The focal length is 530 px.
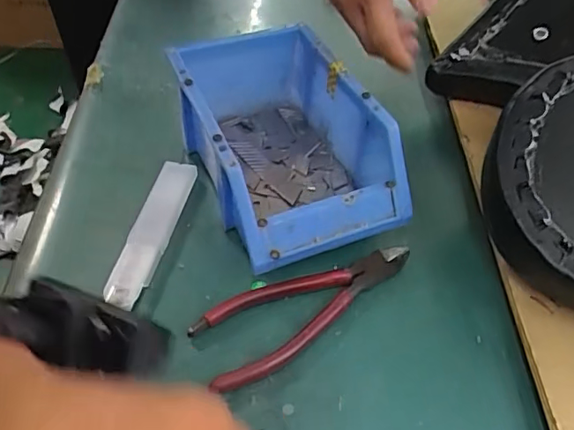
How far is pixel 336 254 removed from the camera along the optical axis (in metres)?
0.35

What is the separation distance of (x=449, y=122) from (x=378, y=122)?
143mm

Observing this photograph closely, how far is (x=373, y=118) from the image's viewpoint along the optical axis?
360mm

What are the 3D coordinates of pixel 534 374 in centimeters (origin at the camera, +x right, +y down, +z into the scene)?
(14.2, 9.1, 30.6)

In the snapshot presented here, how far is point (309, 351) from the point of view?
319 millimetres

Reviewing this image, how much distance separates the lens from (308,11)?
662mm

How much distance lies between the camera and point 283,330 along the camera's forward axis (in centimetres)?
33.9

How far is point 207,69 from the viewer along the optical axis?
16.58 inches

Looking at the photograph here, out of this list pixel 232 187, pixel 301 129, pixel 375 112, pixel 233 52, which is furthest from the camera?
pixel 301 129

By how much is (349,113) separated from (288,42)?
82 millimetres

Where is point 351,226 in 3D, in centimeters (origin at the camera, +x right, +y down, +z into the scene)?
(4.2, 0.8, 34.6)

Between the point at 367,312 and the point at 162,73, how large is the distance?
11.70 inches

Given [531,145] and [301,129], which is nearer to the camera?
[531,145]

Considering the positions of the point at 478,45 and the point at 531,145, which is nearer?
the point at 531,145

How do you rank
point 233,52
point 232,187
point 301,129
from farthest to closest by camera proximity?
point 301,129, point 233,52, point 232,187

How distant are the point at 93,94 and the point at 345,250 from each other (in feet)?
0.89

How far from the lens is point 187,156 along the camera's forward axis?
0.43 m

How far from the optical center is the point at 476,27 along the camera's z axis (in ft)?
1.46

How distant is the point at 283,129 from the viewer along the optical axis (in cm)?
44.7

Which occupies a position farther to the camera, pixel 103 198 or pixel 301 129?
pixel 301 129

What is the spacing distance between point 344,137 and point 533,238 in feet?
0.53

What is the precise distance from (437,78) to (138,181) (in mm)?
268

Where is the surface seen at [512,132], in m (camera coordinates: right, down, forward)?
(0.139, -0.051, 0.329)
